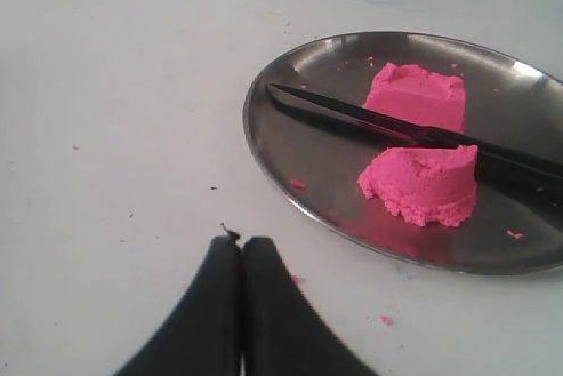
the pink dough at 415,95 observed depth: 40 centimetres
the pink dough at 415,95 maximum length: 6 centimetres
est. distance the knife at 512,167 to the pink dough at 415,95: 8 centimetres
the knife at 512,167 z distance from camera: 37 centimetres
